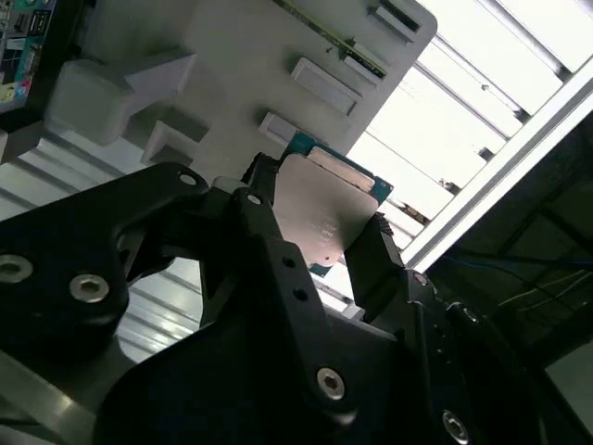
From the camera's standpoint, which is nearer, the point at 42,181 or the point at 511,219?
the point at 42,181

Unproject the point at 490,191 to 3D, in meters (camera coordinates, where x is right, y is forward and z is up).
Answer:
(0.174, 0.325, 0.025)

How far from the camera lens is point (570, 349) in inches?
43.60

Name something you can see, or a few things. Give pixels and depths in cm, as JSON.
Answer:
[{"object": "cpu", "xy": [325, 209], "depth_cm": 14.9}]

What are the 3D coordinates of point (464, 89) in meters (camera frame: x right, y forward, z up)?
(0.134, 0.287, 0.103)

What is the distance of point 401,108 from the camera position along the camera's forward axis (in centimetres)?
29.4

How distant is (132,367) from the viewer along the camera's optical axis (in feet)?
0.204

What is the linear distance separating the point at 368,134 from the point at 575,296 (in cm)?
146.7

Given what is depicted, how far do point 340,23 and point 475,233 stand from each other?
110.9 centimetres

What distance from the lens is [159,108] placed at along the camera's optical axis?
29.1 centimetres

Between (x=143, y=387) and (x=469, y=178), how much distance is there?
12.80 inches

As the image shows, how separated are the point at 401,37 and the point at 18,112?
0.945 feet

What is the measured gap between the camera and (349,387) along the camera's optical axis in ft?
0.209

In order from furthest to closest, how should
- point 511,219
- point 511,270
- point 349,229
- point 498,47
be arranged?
1. point 511,270
2. point 511,219
3. point 498,47
4. point 349,229

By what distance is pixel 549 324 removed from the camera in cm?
141.3

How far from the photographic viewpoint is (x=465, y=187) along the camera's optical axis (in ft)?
1.067

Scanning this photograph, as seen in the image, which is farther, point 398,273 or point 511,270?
point 511,270

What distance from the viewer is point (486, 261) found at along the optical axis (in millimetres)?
1239
